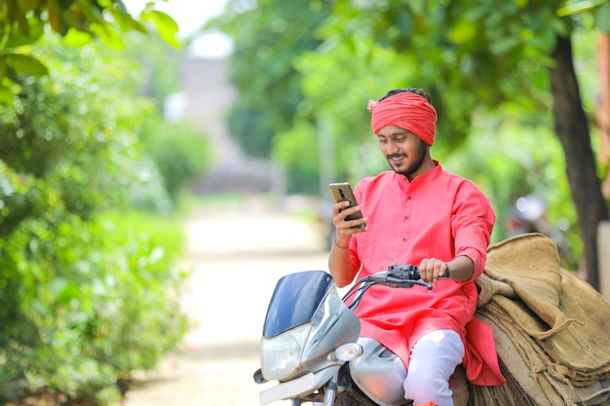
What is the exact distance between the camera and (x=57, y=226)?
13.8 meters

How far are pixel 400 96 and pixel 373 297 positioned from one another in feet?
2.61

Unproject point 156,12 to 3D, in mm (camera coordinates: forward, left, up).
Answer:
(9089, 796, 1023)

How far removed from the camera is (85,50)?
49.4 feet

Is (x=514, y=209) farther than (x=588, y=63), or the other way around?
(x=588, y=63)

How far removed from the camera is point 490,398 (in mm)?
6487

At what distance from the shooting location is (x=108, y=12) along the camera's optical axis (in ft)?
30.8

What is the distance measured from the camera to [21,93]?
12.6 m

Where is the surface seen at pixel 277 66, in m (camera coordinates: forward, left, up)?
(47.32, 0.77, 3.80)

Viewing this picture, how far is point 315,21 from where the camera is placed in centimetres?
4418

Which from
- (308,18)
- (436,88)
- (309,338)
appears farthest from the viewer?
(308,18)

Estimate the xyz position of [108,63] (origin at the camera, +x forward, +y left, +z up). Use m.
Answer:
(15.71, 1.82, 1.29)

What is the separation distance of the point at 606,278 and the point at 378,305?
8.72 m

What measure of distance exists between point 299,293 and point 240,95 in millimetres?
50402

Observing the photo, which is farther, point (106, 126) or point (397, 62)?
point (397, 62)

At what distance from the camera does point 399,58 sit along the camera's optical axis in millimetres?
16852

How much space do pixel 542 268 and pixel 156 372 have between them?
31.9 feet

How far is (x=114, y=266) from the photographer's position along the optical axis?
599 inches

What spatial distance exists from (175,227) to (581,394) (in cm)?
3858

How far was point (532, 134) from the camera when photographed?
40.3 m

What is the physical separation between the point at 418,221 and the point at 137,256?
9.16m

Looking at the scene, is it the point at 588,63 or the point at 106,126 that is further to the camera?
the point at 588,63

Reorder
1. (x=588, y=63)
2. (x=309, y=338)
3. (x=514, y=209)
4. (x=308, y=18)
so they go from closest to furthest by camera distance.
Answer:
1. (x=309, y=338)
2. (x=514, y=209)
3. (x=588, y=63)
4. (x=308, y=18)
